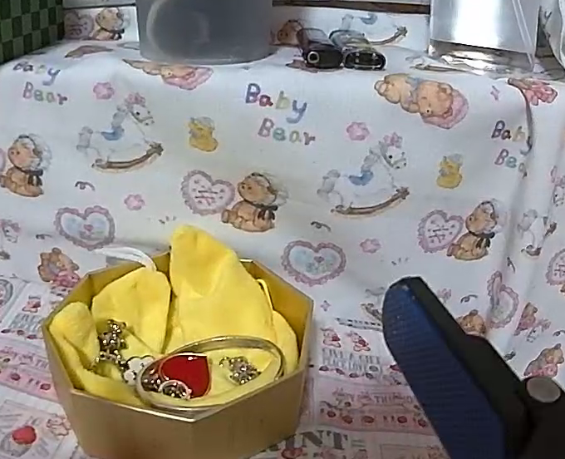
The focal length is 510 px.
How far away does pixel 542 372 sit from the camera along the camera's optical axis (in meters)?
0.33

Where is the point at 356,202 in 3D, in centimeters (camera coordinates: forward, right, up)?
(26.2, 3.8, 1.3)

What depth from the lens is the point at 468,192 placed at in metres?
0.27

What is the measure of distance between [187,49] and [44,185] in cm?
11.2

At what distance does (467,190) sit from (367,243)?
6.2 centimetres

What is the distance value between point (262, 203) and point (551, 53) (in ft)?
0.71

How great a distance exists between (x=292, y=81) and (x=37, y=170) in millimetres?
149

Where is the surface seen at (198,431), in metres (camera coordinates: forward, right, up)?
(0.178, -0.028, -0.076)

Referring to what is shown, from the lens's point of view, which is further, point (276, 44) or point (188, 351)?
point (276, 44)

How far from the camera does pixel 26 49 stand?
0.28 m

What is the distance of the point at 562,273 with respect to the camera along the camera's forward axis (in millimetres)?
291

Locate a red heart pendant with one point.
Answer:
[186, 372]

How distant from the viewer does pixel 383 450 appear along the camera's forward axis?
213mm

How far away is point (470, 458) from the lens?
0.08 metres

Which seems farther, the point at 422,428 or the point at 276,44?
the point at 276,44

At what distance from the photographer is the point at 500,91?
0.797ft

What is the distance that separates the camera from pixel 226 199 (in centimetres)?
27.3

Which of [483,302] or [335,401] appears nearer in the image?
[335,401]

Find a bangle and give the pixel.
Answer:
(240,348)
